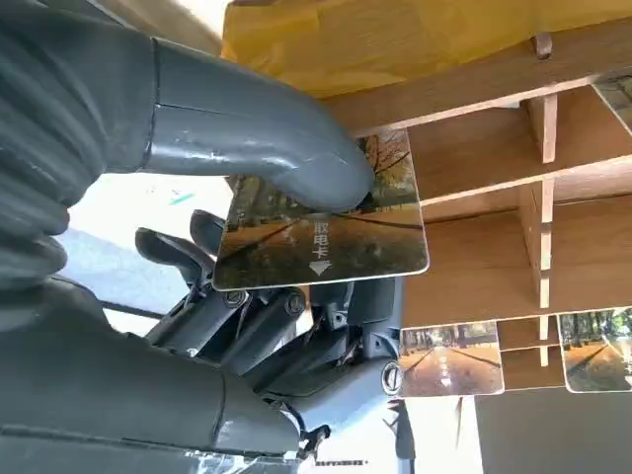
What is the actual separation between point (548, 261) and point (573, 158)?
51 millimetres

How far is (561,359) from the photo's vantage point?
0.728 feet

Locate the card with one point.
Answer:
(321, 238)

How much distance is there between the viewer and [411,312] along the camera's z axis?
0.218m

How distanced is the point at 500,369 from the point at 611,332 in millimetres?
56

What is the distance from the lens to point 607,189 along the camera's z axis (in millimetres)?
194

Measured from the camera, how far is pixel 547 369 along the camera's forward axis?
22.3 centimetres

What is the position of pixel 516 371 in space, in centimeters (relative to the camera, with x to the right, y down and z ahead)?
(11.3, 7.6, 22.9)

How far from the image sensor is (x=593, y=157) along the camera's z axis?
0.460 feet

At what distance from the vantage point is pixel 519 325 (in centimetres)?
21.6

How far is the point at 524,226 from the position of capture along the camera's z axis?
207 mm

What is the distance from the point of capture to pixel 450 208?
22.3 cm

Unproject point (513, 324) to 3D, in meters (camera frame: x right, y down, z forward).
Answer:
(0.105, 0.046, 0.217)
